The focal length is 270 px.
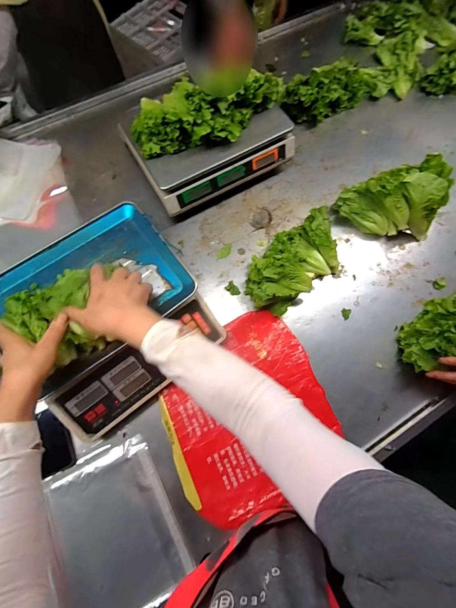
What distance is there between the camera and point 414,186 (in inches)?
21.98

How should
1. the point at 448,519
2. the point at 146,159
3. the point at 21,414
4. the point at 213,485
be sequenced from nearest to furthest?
1. the point at 448,519
2. the point at 21,414
3. the point at 213,485
4. the point at 146,159

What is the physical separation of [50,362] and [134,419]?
0.223 metres

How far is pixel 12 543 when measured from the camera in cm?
28.8

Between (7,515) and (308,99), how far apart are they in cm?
94.4

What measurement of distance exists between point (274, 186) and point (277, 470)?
62.9cm

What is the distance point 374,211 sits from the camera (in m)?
0.611

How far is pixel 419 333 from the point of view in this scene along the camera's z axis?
0.543 metres

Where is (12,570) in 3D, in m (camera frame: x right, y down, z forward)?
(-0.224, 0.276, 0.281)

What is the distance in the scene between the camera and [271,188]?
0.680 metres

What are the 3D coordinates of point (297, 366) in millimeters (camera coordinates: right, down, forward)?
(141, 126, 546)

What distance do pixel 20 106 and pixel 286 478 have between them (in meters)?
1.055

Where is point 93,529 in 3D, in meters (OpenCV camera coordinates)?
(-0.241, 0.404, 0.485)

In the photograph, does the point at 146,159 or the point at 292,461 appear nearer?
the point at 292,461

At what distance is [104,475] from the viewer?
50.9 centimetres

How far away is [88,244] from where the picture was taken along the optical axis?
1.702 ft

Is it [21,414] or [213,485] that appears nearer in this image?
[21,414]

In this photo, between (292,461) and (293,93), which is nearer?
(292,461)

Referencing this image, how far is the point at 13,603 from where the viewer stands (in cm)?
27.2

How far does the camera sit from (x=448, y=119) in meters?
0.757

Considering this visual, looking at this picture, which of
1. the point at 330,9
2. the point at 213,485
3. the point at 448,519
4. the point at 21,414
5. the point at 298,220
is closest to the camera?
the point at 448,519

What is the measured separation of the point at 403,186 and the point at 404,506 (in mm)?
606

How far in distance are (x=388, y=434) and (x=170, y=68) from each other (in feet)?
3.534
